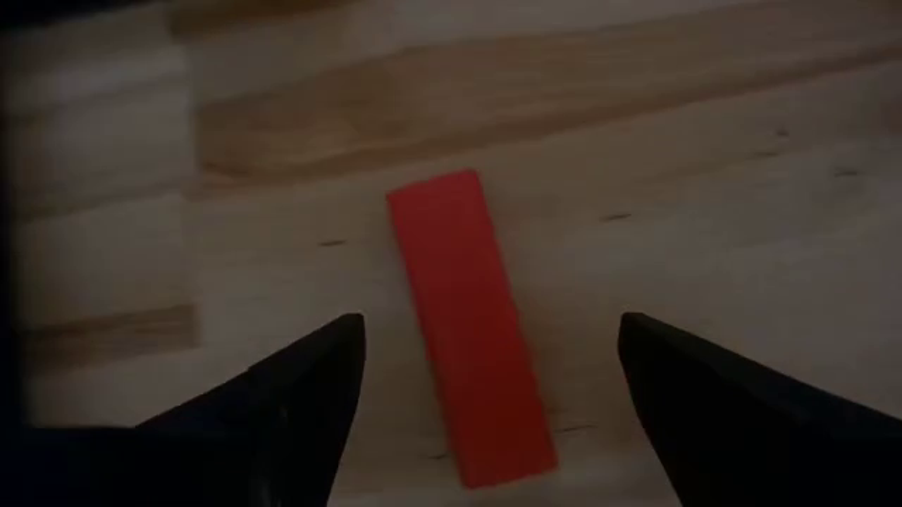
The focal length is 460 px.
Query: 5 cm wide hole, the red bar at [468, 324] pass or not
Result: yes
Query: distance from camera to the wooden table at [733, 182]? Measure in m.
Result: 0.126 m
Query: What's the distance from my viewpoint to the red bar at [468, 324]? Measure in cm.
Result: 12.1 cm
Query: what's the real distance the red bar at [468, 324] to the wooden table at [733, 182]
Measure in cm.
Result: 8.3 cm
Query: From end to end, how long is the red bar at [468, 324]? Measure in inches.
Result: 3.3 in
